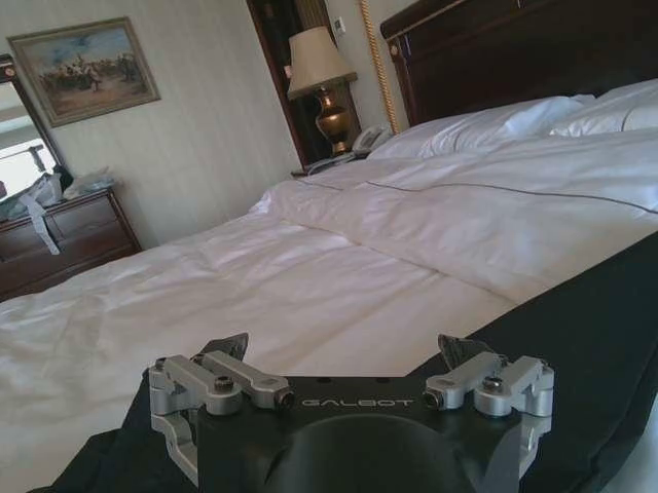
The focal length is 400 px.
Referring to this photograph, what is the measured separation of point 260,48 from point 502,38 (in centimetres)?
252.7

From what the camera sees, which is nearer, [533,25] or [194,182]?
[533,25]

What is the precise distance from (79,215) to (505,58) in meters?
2.651

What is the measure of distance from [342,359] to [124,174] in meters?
3.253

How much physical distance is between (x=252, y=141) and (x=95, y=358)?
3.131 m

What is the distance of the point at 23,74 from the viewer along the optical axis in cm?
280.2

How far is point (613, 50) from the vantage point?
122.4 centimetres

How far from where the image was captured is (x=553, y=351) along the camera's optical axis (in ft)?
1.004

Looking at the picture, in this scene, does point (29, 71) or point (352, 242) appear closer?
point (352, 242)

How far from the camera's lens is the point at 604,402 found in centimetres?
25.3

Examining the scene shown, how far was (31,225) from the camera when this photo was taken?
8.431ft

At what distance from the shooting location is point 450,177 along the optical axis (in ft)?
2.710

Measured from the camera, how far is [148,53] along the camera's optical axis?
3.138 metres

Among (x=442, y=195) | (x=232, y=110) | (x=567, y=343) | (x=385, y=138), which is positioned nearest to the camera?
(x=567, y=343)

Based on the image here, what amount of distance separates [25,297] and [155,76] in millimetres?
2408

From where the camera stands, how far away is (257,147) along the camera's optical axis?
11.893 feet

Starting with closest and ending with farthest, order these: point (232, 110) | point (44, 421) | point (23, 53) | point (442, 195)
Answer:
point (44, 421)
point (442, 195)
point (23, 53)
point (232, 110)

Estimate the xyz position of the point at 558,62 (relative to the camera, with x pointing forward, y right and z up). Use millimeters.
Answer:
(1374, 806, 648)

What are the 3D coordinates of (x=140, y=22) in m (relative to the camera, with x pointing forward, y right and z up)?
(3.079, -1.427, 1.765)

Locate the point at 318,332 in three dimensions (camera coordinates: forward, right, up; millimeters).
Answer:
(556, -9, -114)

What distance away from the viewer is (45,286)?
2.654 metres

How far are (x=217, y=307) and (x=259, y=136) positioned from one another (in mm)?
3118

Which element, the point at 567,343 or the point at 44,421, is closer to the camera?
the point at 567,343
